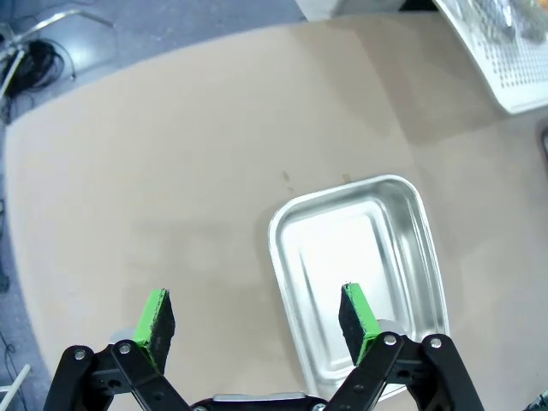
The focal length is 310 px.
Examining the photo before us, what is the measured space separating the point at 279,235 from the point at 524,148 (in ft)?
1.113

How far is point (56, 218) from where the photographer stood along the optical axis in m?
0.275

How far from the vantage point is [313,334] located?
0.900 feet

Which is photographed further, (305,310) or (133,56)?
(133,56)

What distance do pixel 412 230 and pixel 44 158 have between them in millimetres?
395

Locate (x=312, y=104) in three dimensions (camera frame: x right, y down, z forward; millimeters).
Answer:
(38, -106, 299)

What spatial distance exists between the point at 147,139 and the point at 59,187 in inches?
4.50

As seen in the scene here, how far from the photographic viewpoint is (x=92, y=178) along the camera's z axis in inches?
11.10

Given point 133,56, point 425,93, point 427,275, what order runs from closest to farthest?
point 427,275
point 425,93
point 133,56

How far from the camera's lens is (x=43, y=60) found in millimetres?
1183

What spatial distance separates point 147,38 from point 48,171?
1.266m

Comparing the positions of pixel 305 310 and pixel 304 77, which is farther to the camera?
pixel 304 77

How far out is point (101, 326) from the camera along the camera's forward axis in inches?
10.46

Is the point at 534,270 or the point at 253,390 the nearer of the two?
the point at 253,390

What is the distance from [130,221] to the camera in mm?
279

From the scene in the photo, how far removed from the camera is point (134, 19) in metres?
1.241

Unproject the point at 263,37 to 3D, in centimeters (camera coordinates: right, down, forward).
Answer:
(-1.2, -19.0, 30.7)

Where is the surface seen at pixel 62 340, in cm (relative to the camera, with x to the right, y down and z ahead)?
(-23.0, 14.2, 26.1)

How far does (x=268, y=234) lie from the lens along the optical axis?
0.284m

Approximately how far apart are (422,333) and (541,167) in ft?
0.926

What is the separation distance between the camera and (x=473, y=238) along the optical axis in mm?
292

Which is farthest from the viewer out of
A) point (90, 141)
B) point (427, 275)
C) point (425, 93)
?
point (425, 93)

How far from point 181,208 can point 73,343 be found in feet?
0.635
